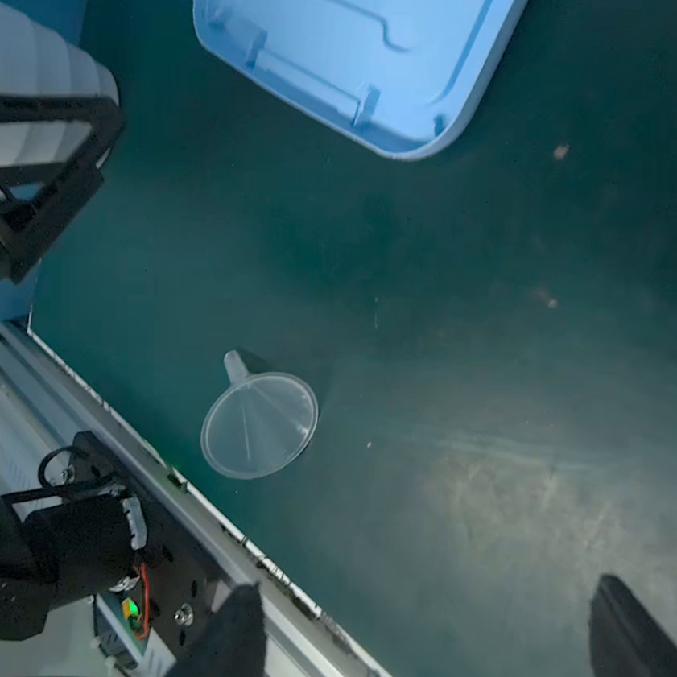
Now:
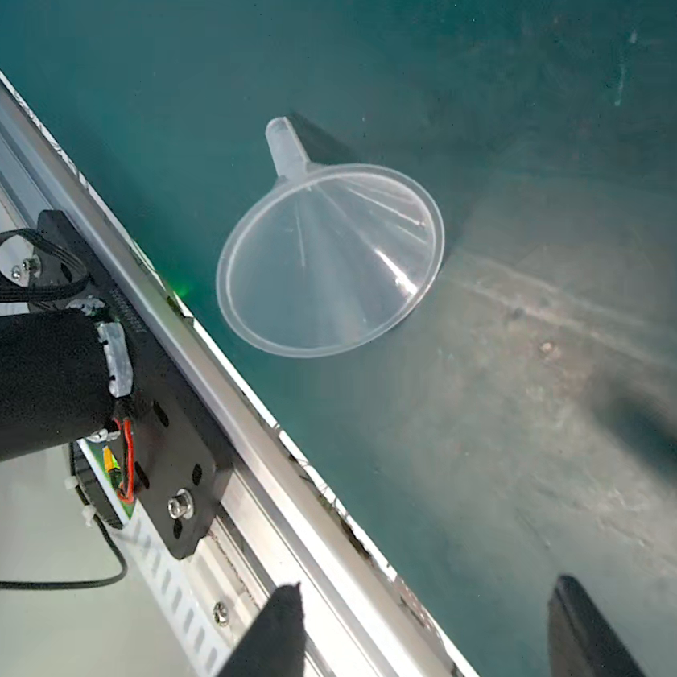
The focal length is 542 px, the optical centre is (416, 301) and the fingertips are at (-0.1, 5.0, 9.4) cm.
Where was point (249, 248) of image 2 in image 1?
[217, 420]
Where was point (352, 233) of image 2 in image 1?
[271, 406]
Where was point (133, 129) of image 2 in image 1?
[143, 368]
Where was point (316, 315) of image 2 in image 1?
[257, 454]
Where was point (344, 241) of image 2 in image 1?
[267, 412]
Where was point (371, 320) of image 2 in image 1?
[288, 451]
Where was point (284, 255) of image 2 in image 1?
[236, 423]
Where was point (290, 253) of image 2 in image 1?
[239, 422]
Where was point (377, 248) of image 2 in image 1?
[285, 413]
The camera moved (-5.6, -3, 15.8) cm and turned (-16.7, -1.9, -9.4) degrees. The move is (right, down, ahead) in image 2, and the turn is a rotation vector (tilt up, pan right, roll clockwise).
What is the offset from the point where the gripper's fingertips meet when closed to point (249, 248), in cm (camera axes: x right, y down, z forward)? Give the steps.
Match in image 1: (217, 420)
Lens distortion: small, but non-square pixels can throw off triangulation
Depth by eye ≈ 14.0 cm
Right of the camera = (x - centre x) * depth / focal length = (249 - 416) * 14.0 / 542 = -4.3 cm
Down from the camera = (y - centre y) * depth / focal length = (248 - 301) * 14.0 / 542 = -1.4 cm
From the fingertips = (right, down, depth) - fingertips = (-4.3, -1.4, 14.0) - (-0.1, 5.0, 9.4) = (-4.2, -6.4, 4.6) cm
Would the fingertips close on that exact spot? no
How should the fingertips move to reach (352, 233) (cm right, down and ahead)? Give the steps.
Match in image 1: (271, 406)
Lens distortion: small
With the camera's turn undone = (271, 406) rotated by (16.7, 1.9, 9.4) degrees = (289, 224)
Shift in x = 289 - 352 = -63 px
Pixels from centre = 289 - 416 = -127 px
Depth = (focal length * move right - pixels from centre * move ahead) / shift = (542 * (-5.6) - (-127) * 15.8) / (-63) = (-3035.2 - (-2006.6)) / (-63) = -1028.6 / (-63) = 16.3 cm
Right of the camera = (x - centre x) * depth / focal length = (352 - 416) * 16.3 / 542 = -1.9 cm
Down from the camera = (y - centre y) * depth / focal length = (233 - 301) * 16.3 / 542 = -2.0 cm
From the fingertips = (right, down, depth) - fingertips = (-1.9, -2.0, 16.3) - (-0.1, 5.0, 9.4) = (-1.8, -7.0, 6.9) cm
Would the fingertips close on that exact spot? no
